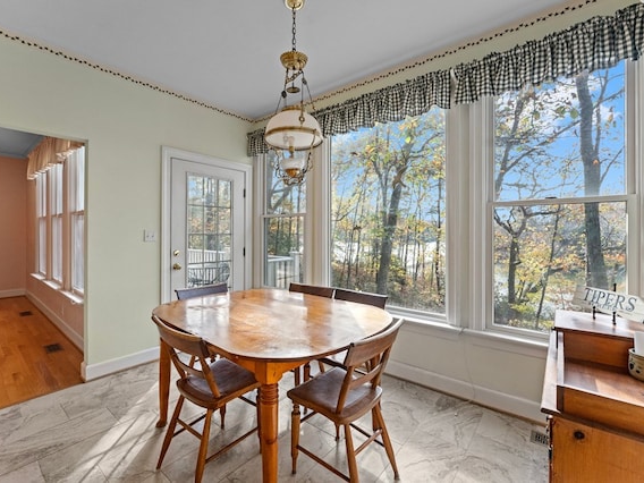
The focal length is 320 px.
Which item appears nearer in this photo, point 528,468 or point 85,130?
point 528,468

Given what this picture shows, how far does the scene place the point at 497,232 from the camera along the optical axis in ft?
7.67

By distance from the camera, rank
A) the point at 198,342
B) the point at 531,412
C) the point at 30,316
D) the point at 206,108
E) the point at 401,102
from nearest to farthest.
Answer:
1. the point at 198,342
2. the point at 531,412
3. the point at 401,102
4. the point at 206,108
5. the point at 30,316

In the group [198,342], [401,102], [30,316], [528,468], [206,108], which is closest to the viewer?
[198,342]

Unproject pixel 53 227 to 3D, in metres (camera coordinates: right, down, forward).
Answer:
(-3.75, -0.20, 4.42)

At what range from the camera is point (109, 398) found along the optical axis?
2.40 metres

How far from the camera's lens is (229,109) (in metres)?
3.66

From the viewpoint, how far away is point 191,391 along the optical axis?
1622mm

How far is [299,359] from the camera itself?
4.31 ft

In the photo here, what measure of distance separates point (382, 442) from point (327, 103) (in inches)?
115

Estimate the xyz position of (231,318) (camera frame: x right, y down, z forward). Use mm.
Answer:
(-525, 446, 1854)

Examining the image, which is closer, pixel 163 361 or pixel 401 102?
pixel 163 361

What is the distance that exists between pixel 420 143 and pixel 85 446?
315 centimetres

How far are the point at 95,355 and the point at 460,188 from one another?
3330 millimetres

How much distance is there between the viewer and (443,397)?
2.44 metres

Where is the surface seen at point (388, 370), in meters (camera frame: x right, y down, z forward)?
(0.58, 1.13, 2.82)

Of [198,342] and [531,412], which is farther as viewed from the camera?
[531,412]

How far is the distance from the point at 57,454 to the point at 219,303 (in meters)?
1.19

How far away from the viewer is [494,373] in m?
2.29

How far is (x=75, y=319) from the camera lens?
137 inches

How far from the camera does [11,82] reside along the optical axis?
231 centimetres

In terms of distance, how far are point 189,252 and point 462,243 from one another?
8.83ft

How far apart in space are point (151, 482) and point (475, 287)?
232cm
